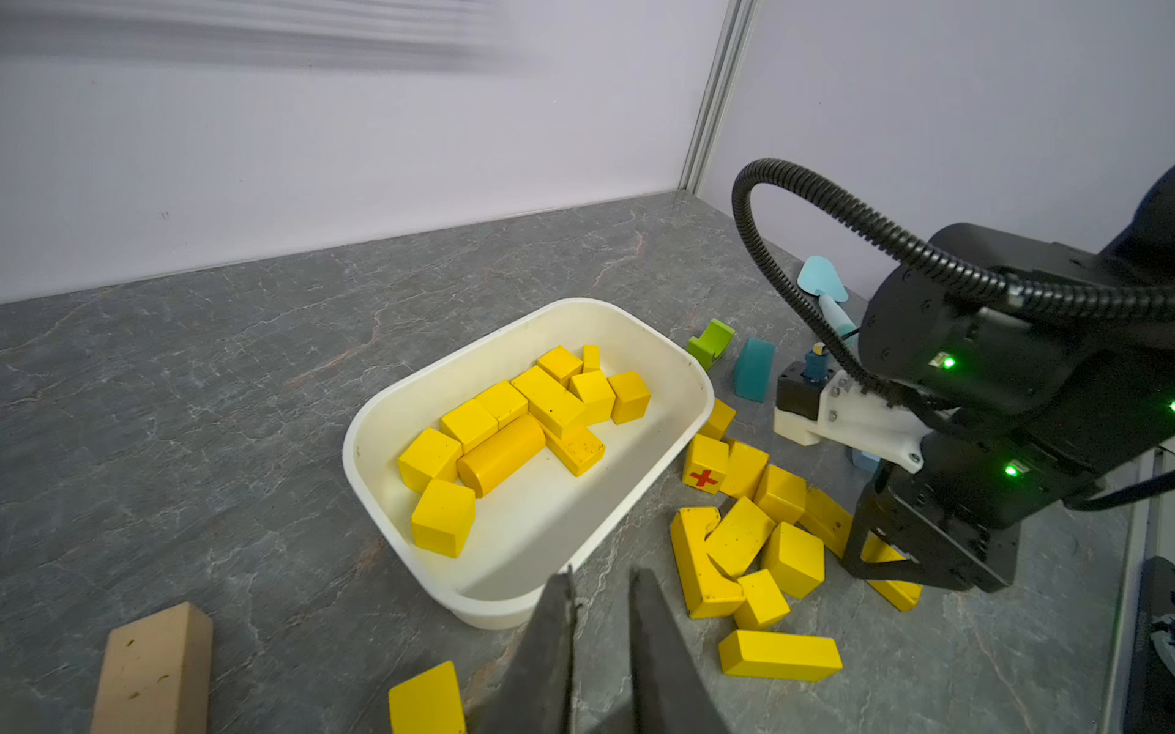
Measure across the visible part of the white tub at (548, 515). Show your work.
Actual span ≈ 24.5 cm
Opposite edges: (401, 558), (634, 317)
Span in pixels = sqrt((634 - 401)^2 + (558 - 317)^2) = 335 px
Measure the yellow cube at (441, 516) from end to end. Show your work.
Actual span ≈ 3.5 cm
Opposite edges: (415, 508), (471, 526)
Span in pixels = sqrt((471 - 415)^2 + (526 - 508)^2) = 59 px
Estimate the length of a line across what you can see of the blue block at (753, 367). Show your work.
Actual span ≈ 5.7 cm
Opposite edges: (747, 398), (760, 340)
Span in pixels = sqrt((760 - 747)^2 + (398 - 340)^2) = 59 px
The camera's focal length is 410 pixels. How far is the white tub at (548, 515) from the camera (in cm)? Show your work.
Distance = focal length * actual span / span in pixels = 410 * 24.5 / 335 = 30.0 cm
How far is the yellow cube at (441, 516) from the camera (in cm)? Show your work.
Distance = focal length * actual span / span in pixels = 410 * 3.5 / 59 = 24.3 cm
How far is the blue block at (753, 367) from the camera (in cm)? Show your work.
Distance = focal length * actual span / span in pixels = 410 * 5.7 / 59 = 39.6 cm
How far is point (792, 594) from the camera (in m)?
0.28
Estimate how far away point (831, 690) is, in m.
0.25
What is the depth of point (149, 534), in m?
0.25
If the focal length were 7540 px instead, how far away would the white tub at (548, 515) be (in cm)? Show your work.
Distance = focal length * actual span / span in pixels = 7540 * 24.5 / 335 = 551.4 cm
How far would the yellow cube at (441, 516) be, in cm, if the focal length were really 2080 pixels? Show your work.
Distance = focal length * actual span / span in pixels = 2080 * 3.5 / 59 = 123.4 cm
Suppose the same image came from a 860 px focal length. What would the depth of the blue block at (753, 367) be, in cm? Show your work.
Distance = focal length * actual span / span in pixels = 860 * 5.7 / 59 = 83.1 cm
